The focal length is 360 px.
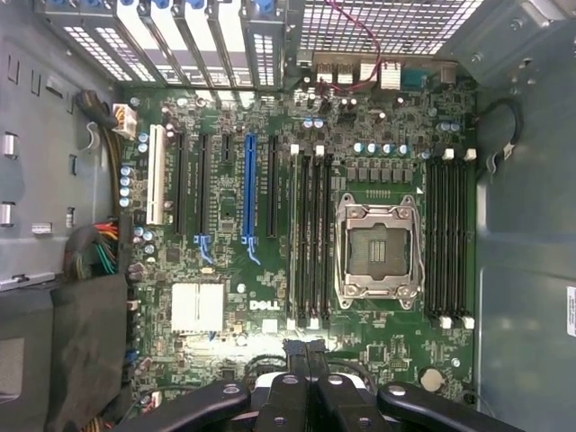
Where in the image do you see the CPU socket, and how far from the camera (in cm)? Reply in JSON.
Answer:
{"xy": [379, 248], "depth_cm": 32.2}

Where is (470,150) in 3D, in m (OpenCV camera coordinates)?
(0.162, -0.061, 0.311)

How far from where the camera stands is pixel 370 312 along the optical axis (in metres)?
0.323

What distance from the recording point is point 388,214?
320 mm

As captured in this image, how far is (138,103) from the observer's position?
1.054 feet

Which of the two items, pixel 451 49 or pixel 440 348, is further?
pixel 440 348

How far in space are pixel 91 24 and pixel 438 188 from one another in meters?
0.300

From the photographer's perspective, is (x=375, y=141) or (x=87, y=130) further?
(x=375, y=141)

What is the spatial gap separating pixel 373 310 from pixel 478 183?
0.154 metres

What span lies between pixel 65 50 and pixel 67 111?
41 millimetres

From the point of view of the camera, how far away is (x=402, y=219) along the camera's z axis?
12.58 inches

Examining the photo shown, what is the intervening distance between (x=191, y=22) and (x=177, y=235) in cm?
17.4

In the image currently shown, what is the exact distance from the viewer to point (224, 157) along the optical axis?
1.045 ft

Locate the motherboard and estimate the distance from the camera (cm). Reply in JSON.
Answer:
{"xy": [379, 355], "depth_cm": 32.2}

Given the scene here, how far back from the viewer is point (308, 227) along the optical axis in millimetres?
322

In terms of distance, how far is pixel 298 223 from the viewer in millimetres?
322

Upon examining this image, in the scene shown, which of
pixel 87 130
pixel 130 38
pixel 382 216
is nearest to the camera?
pixel 130 38

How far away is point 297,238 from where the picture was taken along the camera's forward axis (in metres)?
0.321

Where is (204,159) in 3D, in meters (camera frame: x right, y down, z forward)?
(-0.074, -0.054, 0.319)
